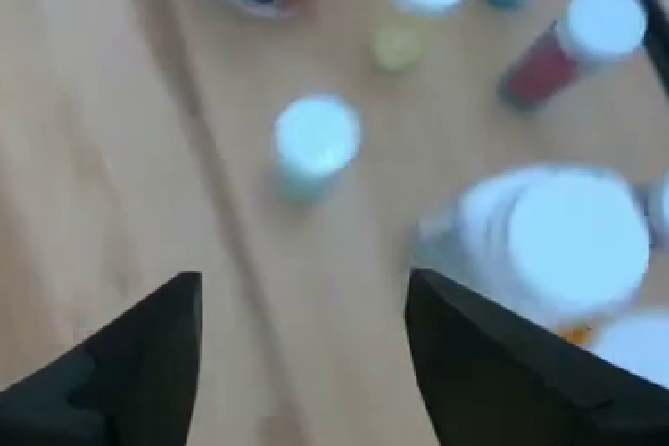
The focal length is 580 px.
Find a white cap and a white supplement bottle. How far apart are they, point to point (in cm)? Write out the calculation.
White cap: at (655, 343), depth: about 16.7 cm
White supplement bottle: at (539, 239), depth: about 15.3 cm
Gap in the image plane: about 5.2 cm
Depth gap = 16.7 - 15.3 = 1.4 cm
Straight-line distance = sqrt(gap in the image plane^2 + depth gap^2) = sqrt(5.2^2 + 1.4^2) = 5.4 cm
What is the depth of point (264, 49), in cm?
25.4
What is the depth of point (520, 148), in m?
0.25
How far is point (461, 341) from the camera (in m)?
0.08
